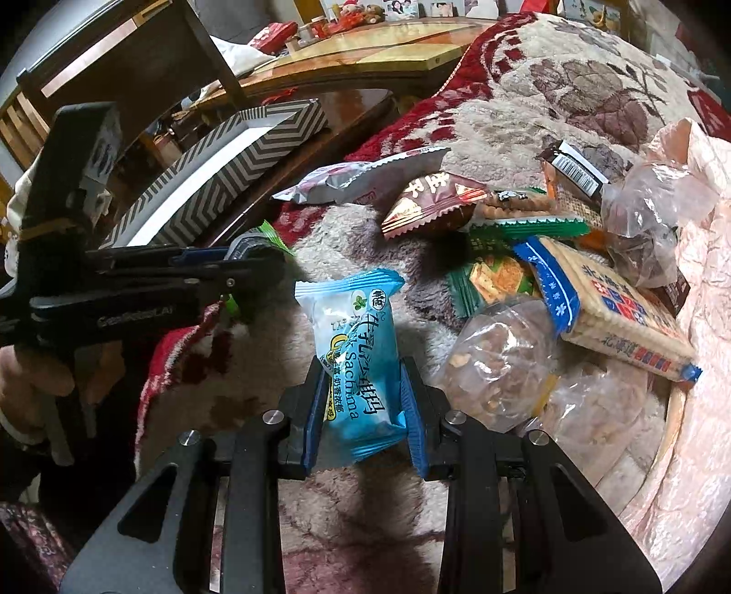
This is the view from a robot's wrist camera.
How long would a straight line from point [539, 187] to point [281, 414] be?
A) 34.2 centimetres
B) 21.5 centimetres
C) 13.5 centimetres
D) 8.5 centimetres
B)
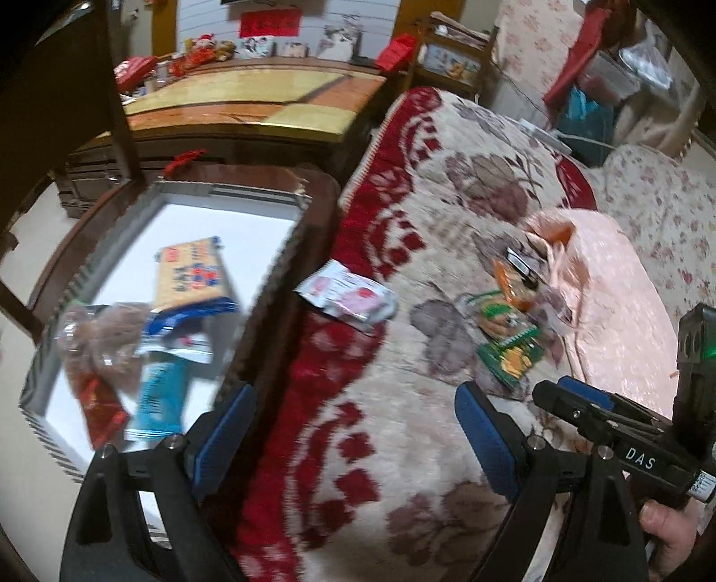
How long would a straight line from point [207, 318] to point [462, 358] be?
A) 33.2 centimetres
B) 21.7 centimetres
B)
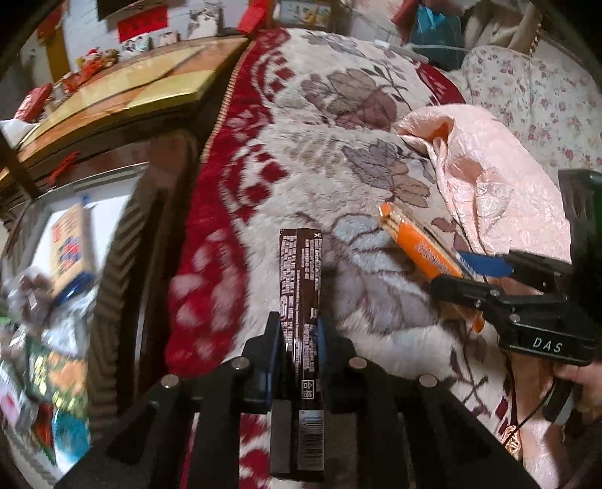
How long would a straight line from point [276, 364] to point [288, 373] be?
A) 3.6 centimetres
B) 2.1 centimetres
B)
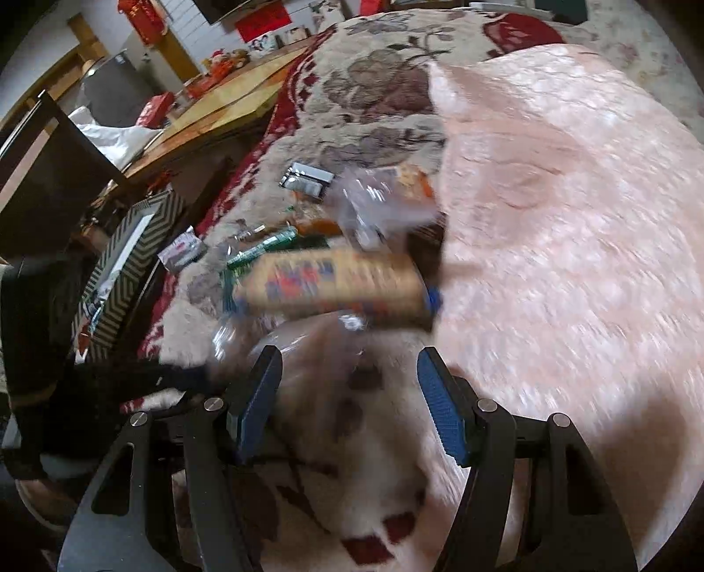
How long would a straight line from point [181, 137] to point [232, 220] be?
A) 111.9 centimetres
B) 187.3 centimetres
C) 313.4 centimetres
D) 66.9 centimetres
D)
